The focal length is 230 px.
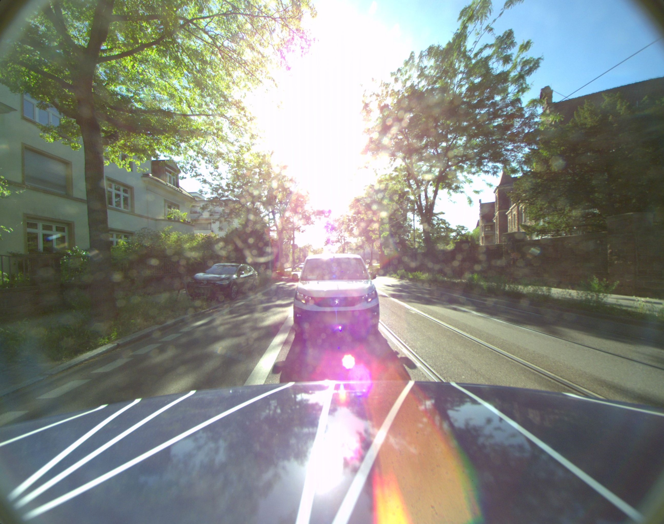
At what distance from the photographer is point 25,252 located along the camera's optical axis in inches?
410

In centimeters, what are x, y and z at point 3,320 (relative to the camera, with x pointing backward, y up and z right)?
(-600, -144, -848)

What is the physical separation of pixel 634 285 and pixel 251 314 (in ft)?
42.0

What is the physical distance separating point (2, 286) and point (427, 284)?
57.2 feet

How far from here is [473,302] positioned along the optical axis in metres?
9.22

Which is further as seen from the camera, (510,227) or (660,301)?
(510,227)

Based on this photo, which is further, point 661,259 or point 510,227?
point 510,227

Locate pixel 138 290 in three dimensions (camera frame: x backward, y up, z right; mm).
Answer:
(-10347, -1166, -8641)

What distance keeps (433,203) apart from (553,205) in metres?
7.06

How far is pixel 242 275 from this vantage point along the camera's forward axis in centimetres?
1108

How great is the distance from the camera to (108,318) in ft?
17.5

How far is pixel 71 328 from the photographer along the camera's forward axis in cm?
526

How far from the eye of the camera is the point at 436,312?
293 inches

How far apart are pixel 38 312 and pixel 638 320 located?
15.6 metres

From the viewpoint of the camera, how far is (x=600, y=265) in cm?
871

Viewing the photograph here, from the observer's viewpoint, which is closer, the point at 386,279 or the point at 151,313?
the point at 151,313

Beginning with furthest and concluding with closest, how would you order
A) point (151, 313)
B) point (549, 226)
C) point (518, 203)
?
point (549, 226) → point (518, 203) → point (151, 313)

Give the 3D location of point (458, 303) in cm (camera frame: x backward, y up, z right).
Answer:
(-933, -153, 500)

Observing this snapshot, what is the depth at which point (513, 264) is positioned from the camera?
12590 mm

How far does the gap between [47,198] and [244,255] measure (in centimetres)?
1614

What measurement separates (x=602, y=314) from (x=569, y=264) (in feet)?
16.0

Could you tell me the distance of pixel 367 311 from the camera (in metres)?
4.40

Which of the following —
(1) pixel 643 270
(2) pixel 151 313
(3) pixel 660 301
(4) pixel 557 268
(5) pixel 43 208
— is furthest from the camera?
(5) pixel 43 208
